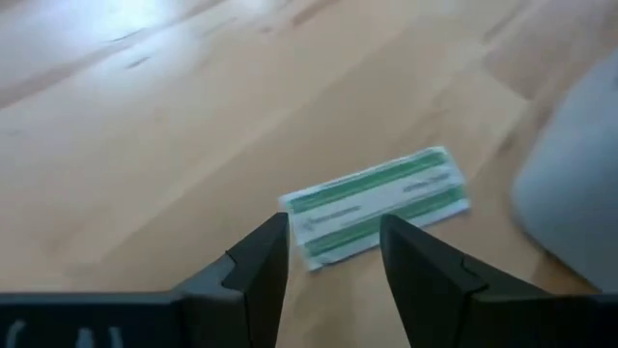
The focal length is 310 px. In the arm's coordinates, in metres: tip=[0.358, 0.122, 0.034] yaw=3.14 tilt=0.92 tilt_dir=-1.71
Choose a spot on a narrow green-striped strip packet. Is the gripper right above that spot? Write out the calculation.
Narrow green-striped strip packet: at (377, 205)
Going straight down, the gripper lands at: (323, 256)
Error right in the image: about 0.025 m
Error up in the image: about 0.025 m
Image right, in the arm's axes = (cos(yaw), sin(yaw)) = (cos(3.14), sin(3.14)) = (-1.000, 0.002)
Image up, in the arm's axes = (-sin(yaw), cos(yaw)) = (-0.002, -1.000)
Move = error right * image right + error up * image up = 0.025 * (-1.000, 0.002) + 0.025 * (-0.002, -1.000) = (-0.025, -0.025) m
Target = tip + move = (0.358, 0.122) + (-0.025, -0.025) = (0.333, 0.097) m
Distance to move = sqrt((-0.025)^2 + (-0.025)^2) = 0.035 m
Lined up (within 0.02 m)? 0.035 >= 0.02, so no
